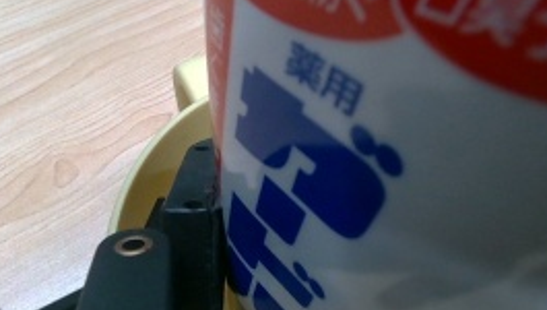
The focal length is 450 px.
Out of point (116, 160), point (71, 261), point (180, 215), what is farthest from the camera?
point (116, 160)

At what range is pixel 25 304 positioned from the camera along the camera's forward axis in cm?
17.3

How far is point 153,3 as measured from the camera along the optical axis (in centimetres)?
27.1

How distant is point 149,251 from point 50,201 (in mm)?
146

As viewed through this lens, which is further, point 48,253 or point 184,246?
point 48,253

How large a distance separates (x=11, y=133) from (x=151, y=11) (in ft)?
0.353

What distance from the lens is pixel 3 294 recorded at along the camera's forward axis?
0.173m

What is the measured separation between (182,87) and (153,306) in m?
0.075

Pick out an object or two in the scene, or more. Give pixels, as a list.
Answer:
- cup (149, 174)

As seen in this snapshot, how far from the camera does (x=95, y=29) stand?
25.5 cm

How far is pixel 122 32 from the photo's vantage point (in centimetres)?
25.6

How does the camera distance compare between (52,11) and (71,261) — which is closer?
(71,261)

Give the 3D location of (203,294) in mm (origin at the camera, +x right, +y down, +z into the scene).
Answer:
(-13, 26, 83)

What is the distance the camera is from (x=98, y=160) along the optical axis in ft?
0.688

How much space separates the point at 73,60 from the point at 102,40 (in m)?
0.021

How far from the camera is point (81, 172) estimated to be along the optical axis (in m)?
0.206

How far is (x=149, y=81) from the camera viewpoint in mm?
238

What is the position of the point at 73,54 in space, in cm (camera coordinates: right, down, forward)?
(-11.2, -5.6, 24.4)
